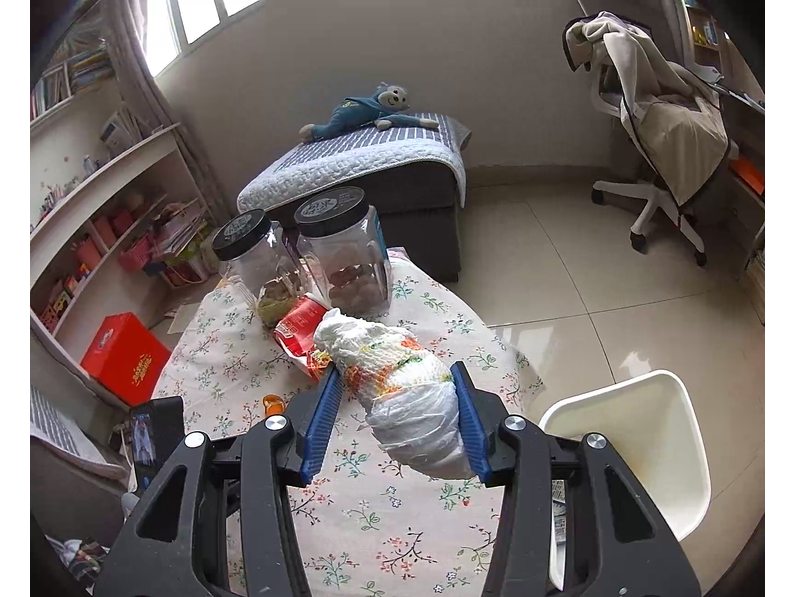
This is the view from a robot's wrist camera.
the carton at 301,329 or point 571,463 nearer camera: point 571,463
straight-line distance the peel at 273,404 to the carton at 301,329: 10.6 cm
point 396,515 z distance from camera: 21.5 cm
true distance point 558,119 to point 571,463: 131.1 cm
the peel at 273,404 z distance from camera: 31.9 cm
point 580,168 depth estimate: 100.2 cm
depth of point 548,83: 76.5 cm
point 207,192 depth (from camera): 110.5 cm
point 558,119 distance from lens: 87.4 cm
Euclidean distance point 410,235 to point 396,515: 57.8 cm
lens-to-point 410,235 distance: 66.4 cm
